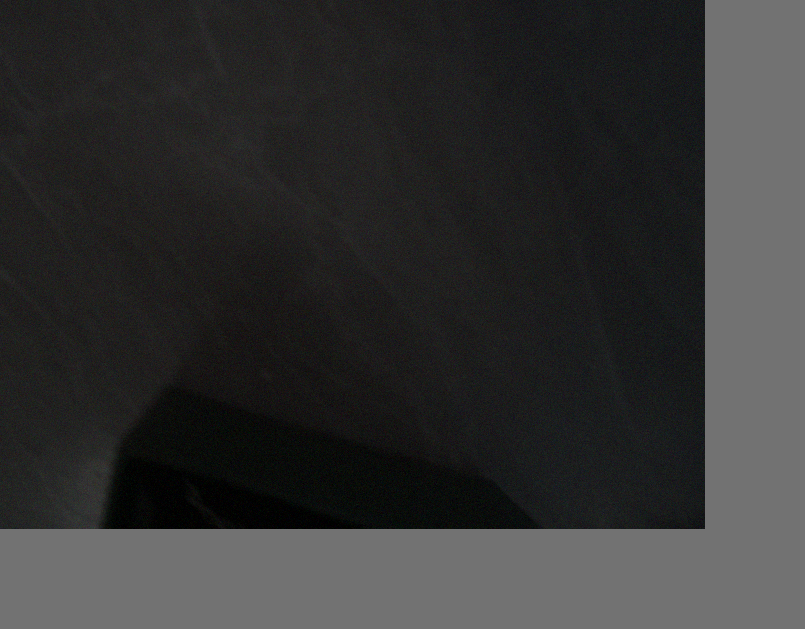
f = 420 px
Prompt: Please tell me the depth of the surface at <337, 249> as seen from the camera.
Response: The depth of the surface at <337, 249> is 3.9 inches.

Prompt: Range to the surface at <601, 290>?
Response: The z-distance from the camera to the surface at <601, 290> is 4.4 inches.

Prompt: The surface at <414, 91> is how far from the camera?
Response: The z-distance from the camera to the surface at <414, 91> is 4.0 inches.

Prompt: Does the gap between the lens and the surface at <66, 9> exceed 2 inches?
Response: Yes

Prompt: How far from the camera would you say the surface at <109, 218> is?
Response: The range from the camera to the surface at <109, 218> is 3.5 inches.

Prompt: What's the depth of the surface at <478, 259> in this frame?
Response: The distance from the camera to the surface at <478, 259> is 4.2 inches.

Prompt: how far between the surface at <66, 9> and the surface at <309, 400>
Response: The surface at <66, 9> and the surface at <309, 400> are 3.9 inches apart.

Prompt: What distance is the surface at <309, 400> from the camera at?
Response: The camera is separated from the surface at <309, 400> by 3.9 inches.

